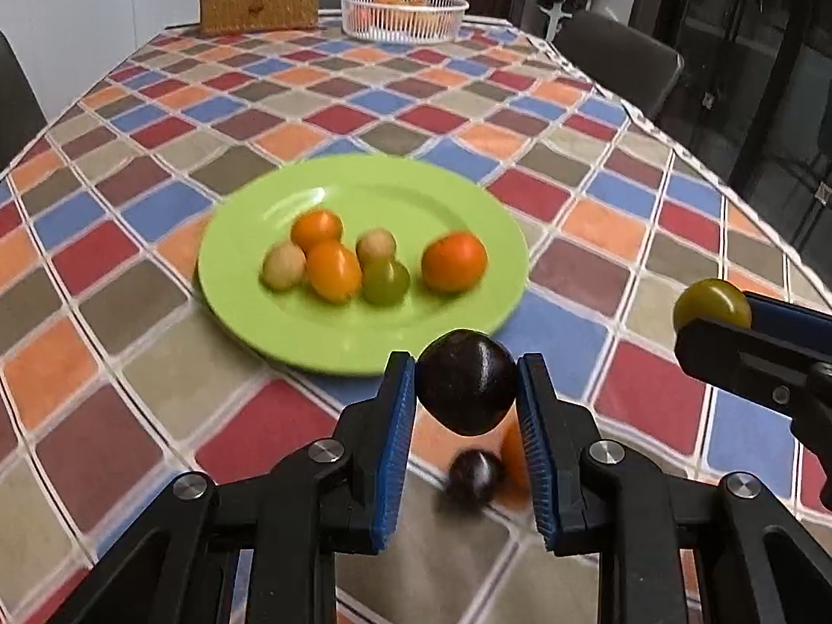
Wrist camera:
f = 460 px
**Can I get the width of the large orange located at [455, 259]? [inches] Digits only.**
1.6

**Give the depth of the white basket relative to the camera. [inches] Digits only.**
29.9

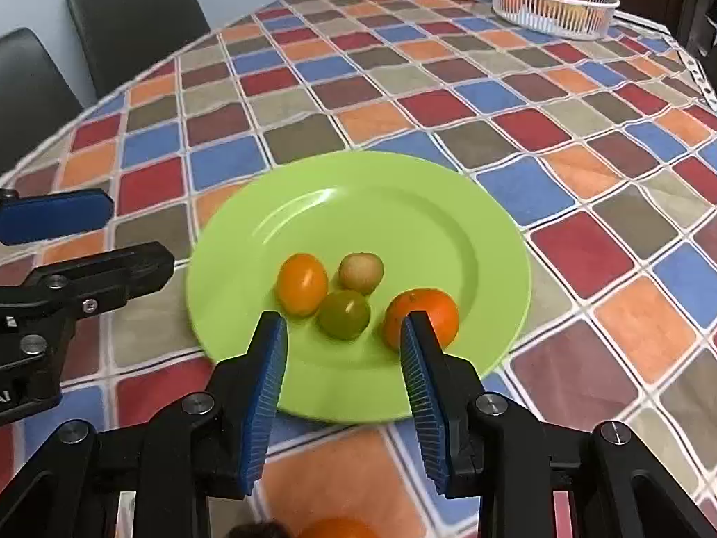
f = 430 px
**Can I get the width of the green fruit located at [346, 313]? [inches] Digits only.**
1.2

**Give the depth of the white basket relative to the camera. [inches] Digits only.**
24.9

